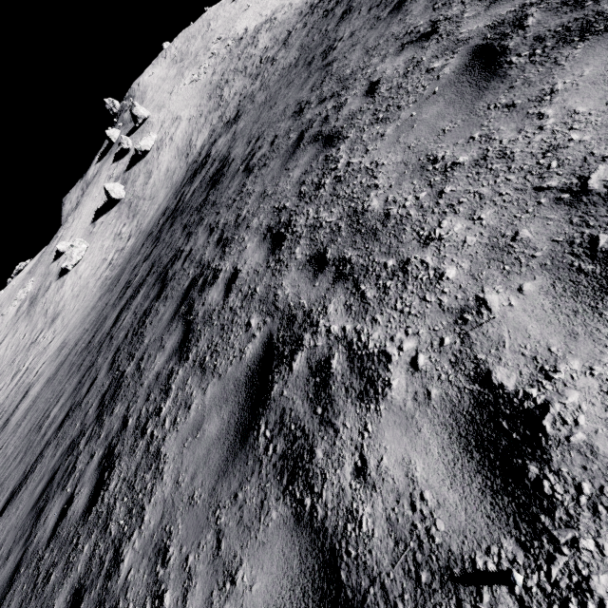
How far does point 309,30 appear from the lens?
718 inches

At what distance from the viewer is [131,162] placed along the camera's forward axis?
41.2 metres

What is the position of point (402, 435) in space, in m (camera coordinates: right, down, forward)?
(0.55, 0.73, 1.70)

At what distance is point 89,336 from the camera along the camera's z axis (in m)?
13.7

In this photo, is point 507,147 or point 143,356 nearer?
point 507,147

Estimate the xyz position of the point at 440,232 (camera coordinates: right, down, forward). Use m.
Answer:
(1.05, -0.55, 2.33)

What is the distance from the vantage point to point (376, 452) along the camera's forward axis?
174 centimetres

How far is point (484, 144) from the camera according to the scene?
100.0 inches

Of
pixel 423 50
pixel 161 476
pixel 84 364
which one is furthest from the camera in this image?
pixel 84 364

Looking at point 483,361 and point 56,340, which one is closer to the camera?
point 483,361

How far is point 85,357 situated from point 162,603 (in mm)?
11504

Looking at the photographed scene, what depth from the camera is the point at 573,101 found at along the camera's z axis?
217cm

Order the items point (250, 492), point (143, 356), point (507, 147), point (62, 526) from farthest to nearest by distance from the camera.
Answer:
point (143, 356) → point (62, 526) → point (507, 147) → point (250, 492)

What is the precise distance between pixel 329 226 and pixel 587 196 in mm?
2276

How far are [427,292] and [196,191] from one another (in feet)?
51.0

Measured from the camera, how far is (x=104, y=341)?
33.6 feet

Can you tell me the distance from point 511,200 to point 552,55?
5.43ft

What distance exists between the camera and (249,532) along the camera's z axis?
200cm

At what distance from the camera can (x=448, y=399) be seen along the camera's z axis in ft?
5.37

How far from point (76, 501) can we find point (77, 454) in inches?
56.9

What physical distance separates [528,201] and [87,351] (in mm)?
13803

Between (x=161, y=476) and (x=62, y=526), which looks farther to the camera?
(x=62, y=526)

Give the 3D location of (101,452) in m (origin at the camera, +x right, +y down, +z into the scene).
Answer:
(-3.11, 2.28, 4.66)
